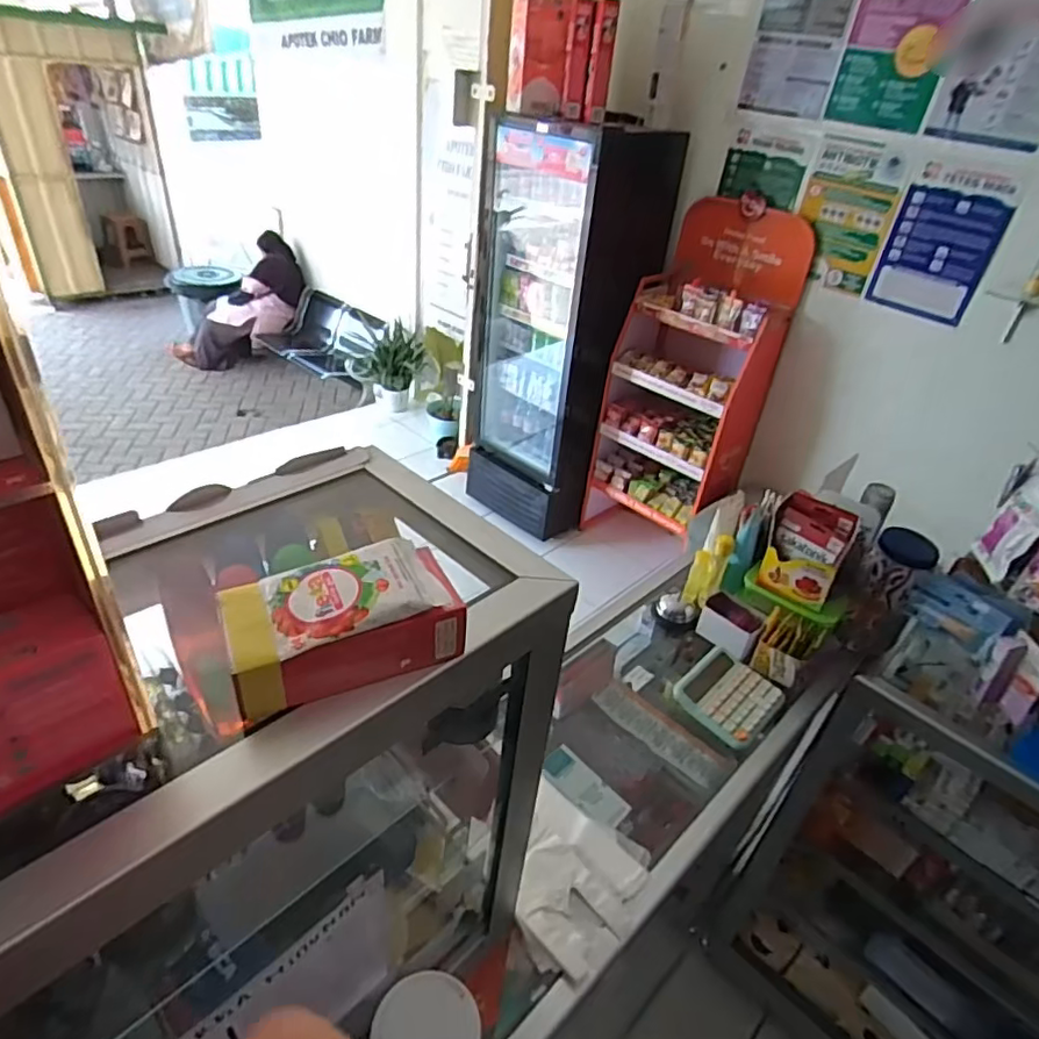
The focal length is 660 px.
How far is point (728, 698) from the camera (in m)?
1.006
